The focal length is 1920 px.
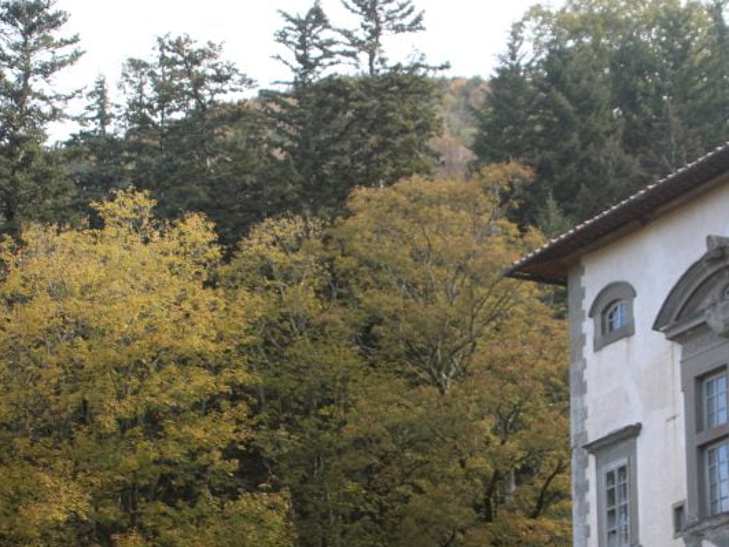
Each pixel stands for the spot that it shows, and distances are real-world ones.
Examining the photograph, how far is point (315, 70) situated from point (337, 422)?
90.9 feet

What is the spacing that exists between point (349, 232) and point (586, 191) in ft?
80.4

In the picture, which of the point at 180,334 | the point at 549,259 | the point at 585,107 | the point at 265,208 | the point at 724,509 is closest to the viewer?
the point at 724,509

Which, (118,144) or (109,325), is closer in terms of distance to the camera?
(109,325)

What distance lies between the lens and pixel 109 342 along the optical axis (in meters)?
41.8

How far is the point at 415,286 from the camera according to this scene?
4553cm

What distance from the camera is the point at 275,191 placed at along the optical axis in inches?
2471

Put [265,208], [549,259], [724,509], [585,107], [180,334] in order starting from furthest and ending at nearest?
[585,107] > [265,208] > [180,334] > [549,259] > [724,509]

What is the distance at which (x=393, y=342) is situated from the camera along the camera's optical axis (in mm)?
44753

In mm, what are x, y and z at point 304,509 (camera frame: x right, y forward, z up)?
(-1421, 45064, -5533)

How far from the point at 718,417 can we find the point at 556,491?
11.5 m

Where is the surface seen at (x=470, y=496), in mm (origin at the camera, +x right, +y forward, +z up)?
(2300, 41657, -4856)

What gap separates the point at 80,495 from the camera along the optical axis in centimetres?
4007

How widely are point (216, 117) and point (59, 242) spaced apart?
25946 mm

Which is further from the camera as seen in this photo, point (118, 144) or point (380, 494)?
point (118, 144)

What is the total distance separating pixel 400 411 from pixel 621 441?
9.91 metres

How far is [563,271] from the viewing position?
36.4 metres

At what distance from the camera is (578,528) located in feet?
111

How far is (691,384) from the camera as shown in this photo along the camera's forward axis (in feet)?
103

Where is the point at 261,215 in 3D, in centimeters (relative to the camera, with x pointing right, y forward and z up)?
(-333, 6244, 189)

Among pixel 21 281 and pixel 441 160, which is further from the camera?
pixel 441 160

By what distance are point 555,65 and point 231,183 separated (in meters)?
17.4

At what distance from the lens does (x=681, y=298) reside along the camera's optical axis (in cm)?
3184
